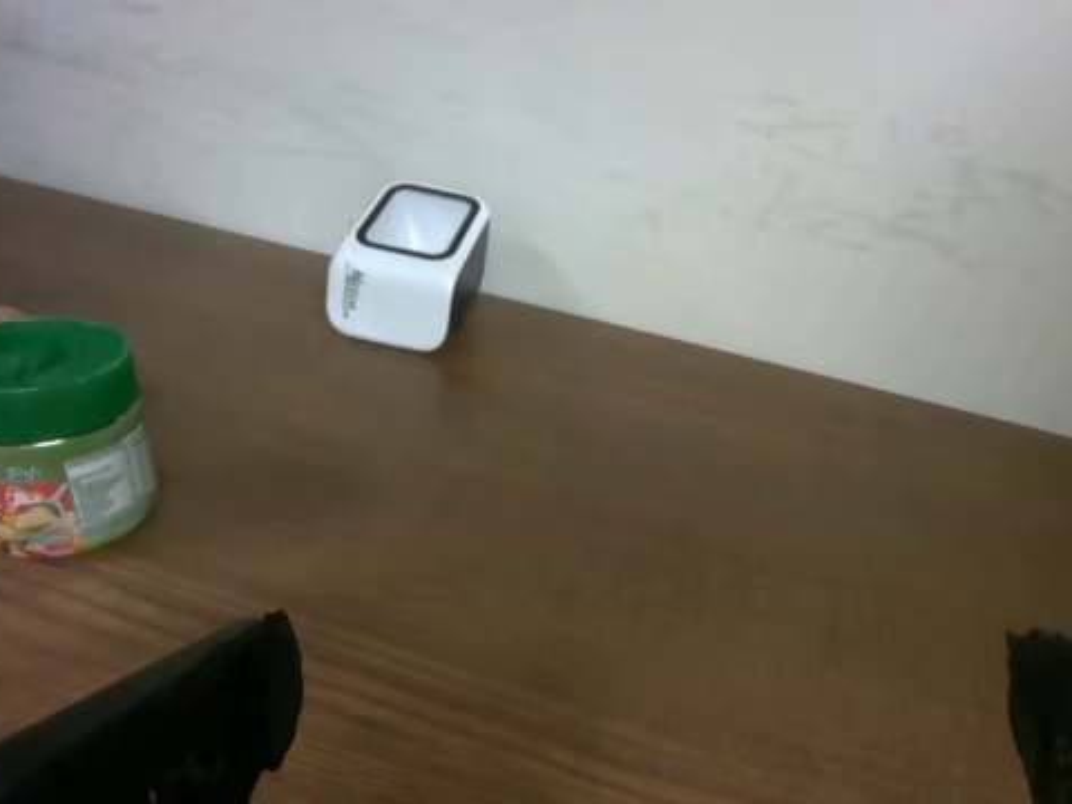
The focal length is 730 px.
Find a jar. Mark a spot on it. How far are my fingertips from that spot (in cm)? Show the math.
Where the fingertips would meet: pixel (637, 665), depth ≈ 9.5 cm
Jar: pixel (36, 409), depth ≈ 27.4 cm
Forward = object depth - fingertip depth = 27.4 - 9.5 = 17.9 cm
Right of the fingertips ≈ -22.9 cm
Down from the fingertips ≈ -3.1 cm
Total distance = √(forward² + right² + down²) = √(17.9² + (-22.9)² + (-3.1)²) = 29.2 cm
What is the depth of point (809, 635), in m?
0.352
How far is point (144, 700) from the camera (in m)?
0.071
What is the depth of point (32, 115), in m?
0.653
